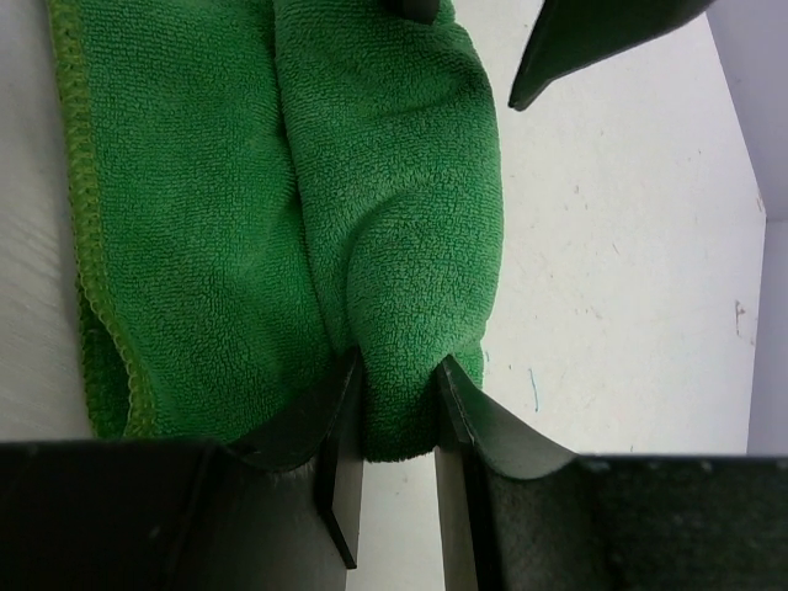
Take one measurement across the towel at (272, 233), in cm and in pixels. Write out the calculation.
Real span: about 11.3 cm
Opposite edges: (74, 233), (502, 233)
Span in pixels = 502 - 74 = 428 px
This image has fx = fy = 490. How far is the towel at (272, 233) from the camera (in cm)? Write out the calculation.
Depth = focal length * real span / span in pixels = 490 * 11.3 / 428 = 12.9 cm
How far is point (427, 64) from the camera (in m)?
0.14
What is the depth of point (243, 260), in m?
0.14
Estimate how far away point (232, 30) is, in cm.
13.9
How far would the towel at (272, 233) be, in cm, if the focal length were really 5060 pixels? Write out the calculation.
Depth = focal length * real span / span in pixels = 5060 * 11.3 / 428 = 133.6 cm
